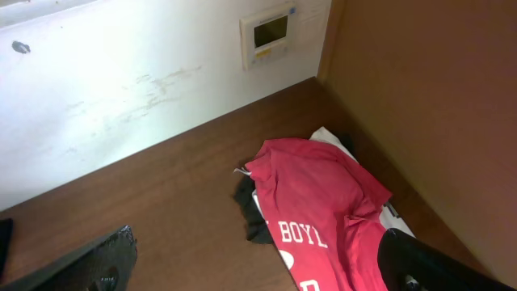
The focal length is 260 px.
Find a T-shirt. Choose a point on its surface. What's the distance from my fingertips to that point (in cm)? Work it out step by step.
Where the fingertips would meet: pixel (255, 241), depth ≈ 9.5 cm
T-shirt: pixel (321, 196), depth ≈ 57.5 cm
Ahead = object depth - fingertip depth = 57.5 - 9.5 = 48.0 cm
Right of the fingertips ≈ 14.4 cm
Down from the fingertips ≈ 7.9 cm
Distance = √(ahead² + right² + down²) = √(48.0² + 14.4² + 7.9²) = 50.7 cm
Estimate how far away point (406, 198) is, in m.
0.597
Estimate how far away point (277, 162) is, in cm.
61.7
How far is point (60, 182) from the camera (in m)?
0.613
